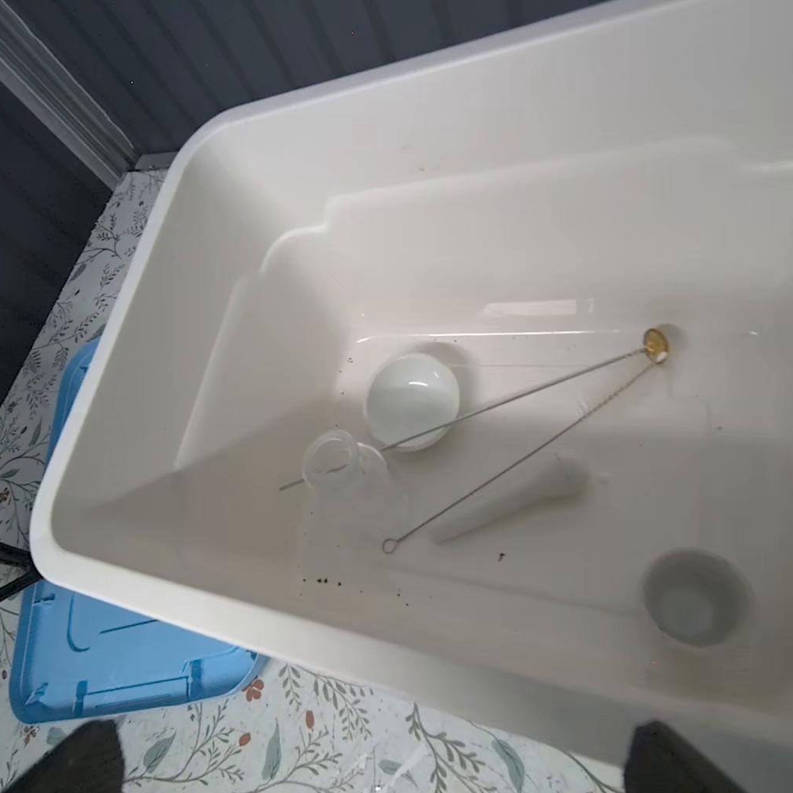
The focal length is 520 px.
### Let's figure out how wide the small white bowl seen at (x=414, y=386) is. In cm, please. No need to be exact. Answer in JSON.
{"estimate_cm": 7}

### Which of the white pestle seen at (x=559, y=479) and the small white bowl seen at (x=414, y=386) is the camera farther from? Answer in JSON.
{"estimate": "small white bowl"}

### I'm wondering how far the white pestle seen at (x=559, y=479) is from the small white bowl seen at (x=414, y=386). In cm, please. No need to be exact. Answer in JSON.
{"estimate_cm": 11}

